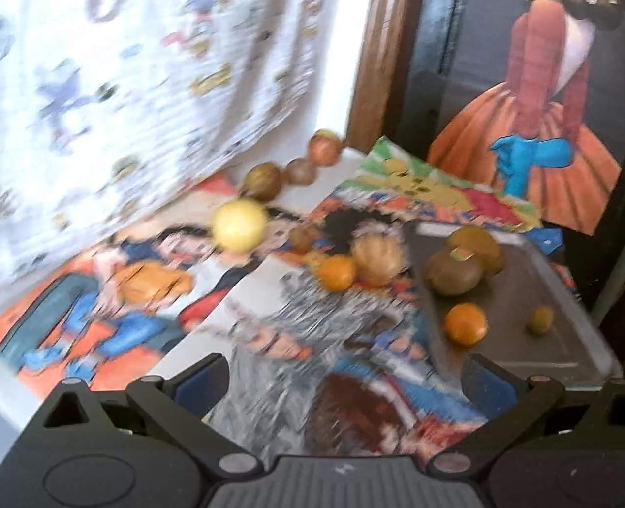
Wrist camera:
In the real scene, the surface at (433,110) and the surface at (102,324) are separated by 0.896 metres, point to point.
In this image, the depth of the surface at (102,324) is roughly 0.244 metres.
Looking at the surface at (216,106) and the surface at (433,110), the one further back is the surface at (433,110).
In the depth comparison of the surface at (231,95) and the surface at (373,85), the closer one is the surface at (231,95).
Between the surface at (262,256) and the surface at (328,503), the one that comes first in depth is the surface at (328,503).
